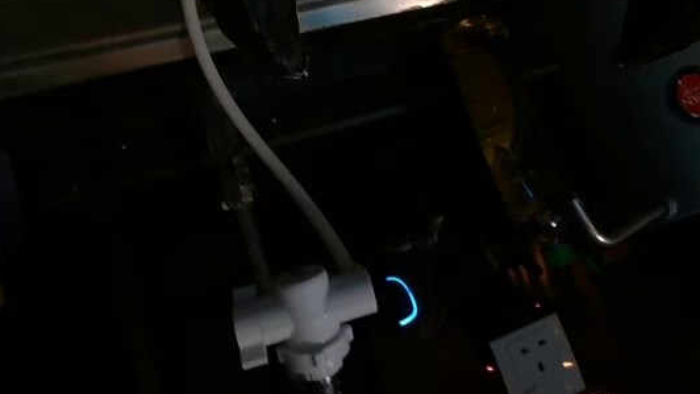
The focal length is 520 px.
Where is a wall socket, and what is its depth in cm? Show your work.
Pixel: (536, 359)
Opposite edges: (504, 381), (571, 353)
Span in the image = √((571 - 504)² + (381 - 353)²) = 73 px
Actual span ≈ 7.6 cm
Depth = focal length · actual span / span in the image = 520 · 7.6 / 73 = 54.1 cm
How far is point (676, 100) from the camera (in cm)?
40.5
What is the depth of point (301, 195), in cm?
40.8
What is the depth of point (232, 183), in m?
0.447
